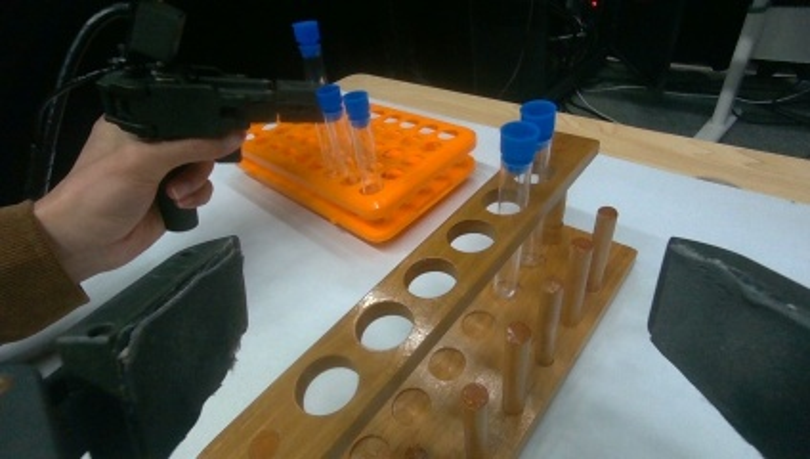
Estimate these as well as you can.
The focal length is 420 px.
With a barrier placed midway between the test tube located at (356, 100) and the blue cap located at (518, 131), which side of it in the image, right or left, would the arm reach to grab the test tube located at (356, 100)?
A) left
B) right
A
If the arm was aimed at the blue cap located at (518, 131) but stopped at the test tube located at (356, 100), on which side of its target did it miss, right or left?
A) right
B) left
B
